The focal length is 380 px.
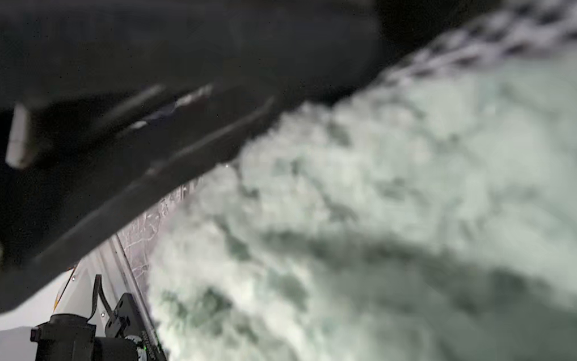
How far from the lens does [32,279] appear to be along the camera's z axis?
2.74 inches

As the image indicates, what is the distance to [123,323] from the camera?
529 millimetres

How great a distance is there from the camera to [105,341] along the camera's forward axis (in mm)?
450

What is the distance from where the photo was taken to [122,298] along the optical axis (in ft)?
1.80

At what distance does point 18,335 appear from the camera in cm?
35.5

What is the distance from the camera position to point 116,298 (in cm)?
56.7

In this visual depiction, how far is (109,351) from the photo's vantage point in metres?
0.44

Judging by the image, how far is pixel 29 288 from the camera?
0.07 m

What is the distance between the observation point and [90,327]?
42.0cm
